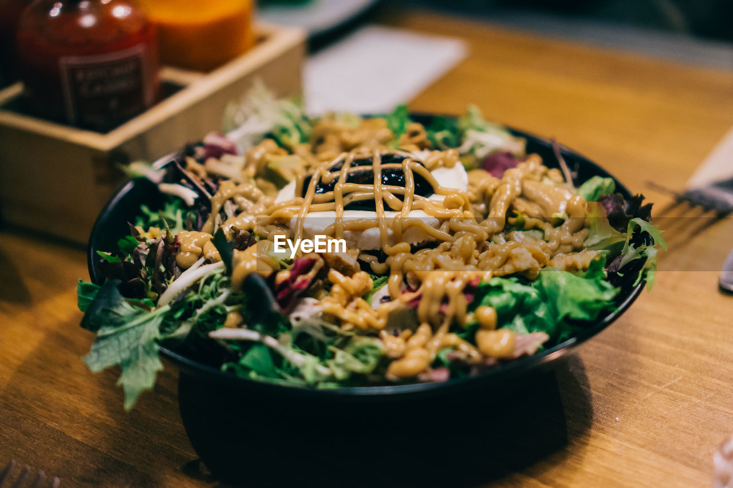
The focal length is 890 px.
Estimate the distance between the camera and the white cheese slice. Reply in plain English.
From the lens, the white cheese slice is about 401 millimeters away.
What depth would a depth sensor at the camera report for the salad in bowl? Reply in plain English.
From the lens, the salad in bowl is about 408 millimeters away.
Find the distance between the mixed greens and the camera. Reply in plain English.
From where the picture was taken, the mixed greens are about 365 millimeters away.
